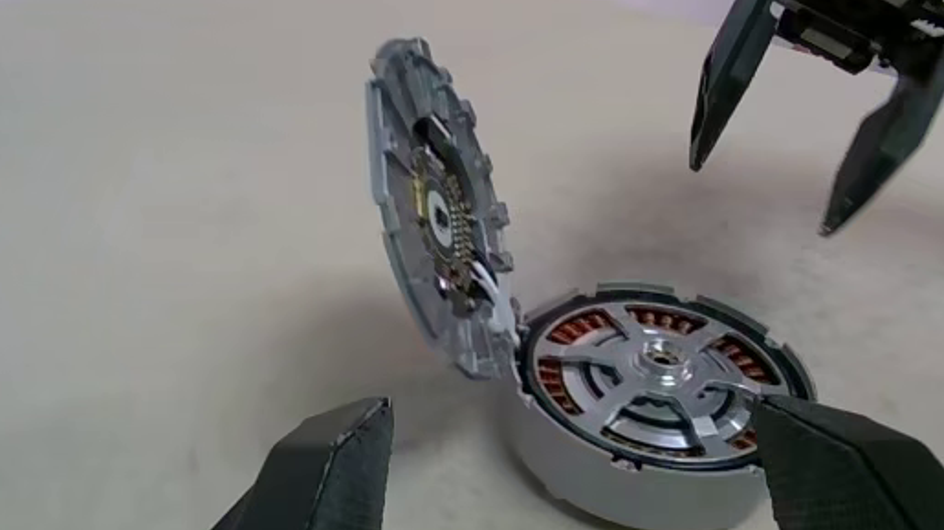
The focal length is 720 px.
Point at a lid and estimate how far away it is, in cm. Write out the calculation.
Position in the image: (433, 195)
Edge pixels: (399, 41), (483, 379)
Apparent size = √((483 − 399)² + (379 − 41)²) = 348 px
Physical size ≈ 8.0 cm
Depth = focal length × physical size / apparent size = 720 × 8.0 / 348 = 16.6 cm
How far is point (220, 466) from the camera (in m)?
0.190
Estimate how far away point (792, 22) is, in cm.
24.7
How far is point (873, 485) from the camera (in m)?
0.071
